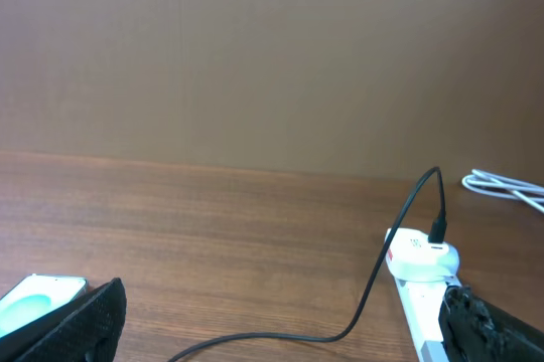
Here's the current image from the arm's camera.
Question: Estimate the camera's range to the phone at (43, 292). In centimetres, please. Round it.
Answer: 32cm

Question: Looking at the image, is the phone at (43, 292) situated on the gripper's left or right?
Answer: left

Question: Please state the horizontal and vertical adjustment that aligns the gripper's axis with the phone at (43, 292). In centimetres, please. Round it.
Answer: left 24cm / down 16cm

